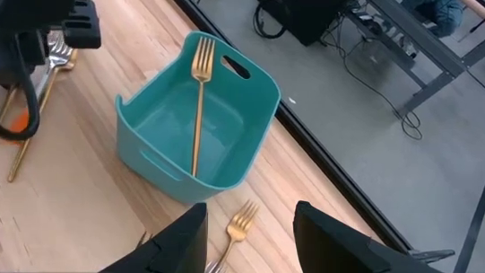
Seen from the wrist camera, the teal bin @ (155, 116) is offset from the fingertips by 10.4 cm to the left.
The forward offset of the teal bin from the gripper's fingertips along the approach axis is 28.1 cm.
The axial distance from the jaws to the gold fork @ (241, 223) is 20.6 cm.
